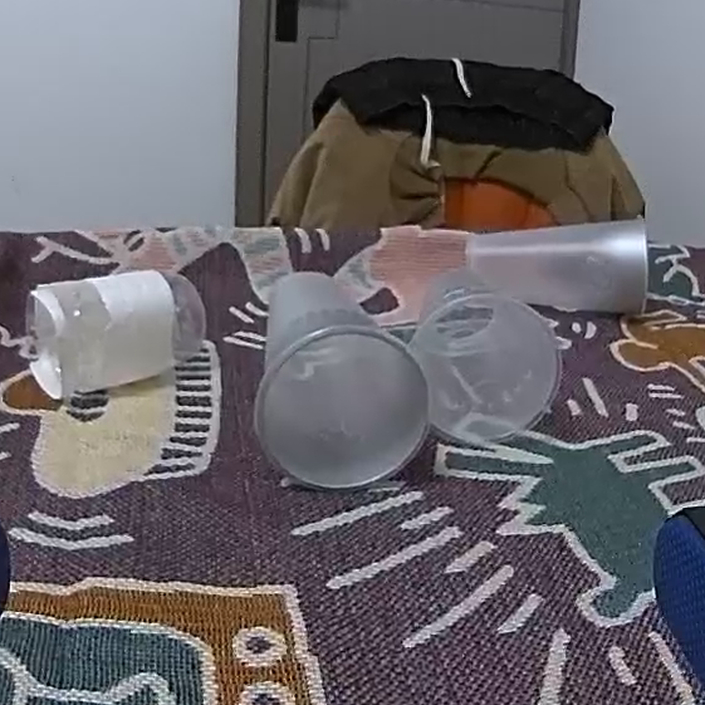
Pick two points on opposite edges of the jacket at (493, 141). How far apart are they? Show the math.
Actual span ~ 51.1 cm
Opposite edges: (295, 150), (609, 137)
Apparent span = sqrt((609 - 295)**2 + (150 - 137)**2) = 314 px
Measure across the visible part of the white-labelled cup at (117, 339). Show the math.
Actual span ~ 6.5 cm
Opposite edges: (108, 275), (124, 383)
Apparent span = sqrt((124 - 108)**2 + (383 - 275)**2) = 109 px
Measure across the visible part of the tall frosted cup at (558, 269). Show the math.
Actual span ~ 6.7 cm
Opposite edges: (555, 227), (561, 309)
Apparent span = sqrt((561 - 555)**2 + (309 - 227)**2) = 82 px
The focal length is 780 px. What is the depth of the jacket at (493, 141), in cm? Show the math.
Distance from the camera = focal length * actual span / apparent span = 780 * 51.1 / 314 = 126.9 cm
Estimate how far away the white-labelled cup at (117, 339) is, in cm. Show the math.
Distance from the camera = focal length * actual span / apparent span = 780 * 6.5 / 109 = 46.5 cm
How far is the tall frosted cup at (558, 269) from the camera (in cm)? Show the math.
Distance from the camera = focal length * actual span / apparent span = 780 * 6.7 / 82 = 63.7 cm
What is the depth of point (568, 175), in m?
1.19
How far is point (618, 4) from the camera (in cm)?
166.1
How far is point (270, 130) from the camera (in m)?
1.84
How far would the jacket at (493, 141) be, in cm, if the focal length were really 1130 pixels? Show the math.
Distance from the camera = focal length * actual span / apparent span = 1130 * 51.1 / 314 = 183.9 cm
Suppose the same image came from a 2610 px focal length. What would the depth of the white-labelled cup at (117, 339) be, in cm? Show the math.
Distance from the camera = focal length * actual span / apparent span = 2610 * 6.5 / 109 = 155.6 cm
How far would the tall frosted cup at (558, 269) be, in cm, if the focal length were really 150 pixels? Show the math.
Distance from the camera = focal length * actual span / apparent span = 150 * 6.7 / 82 = 12.3 cm
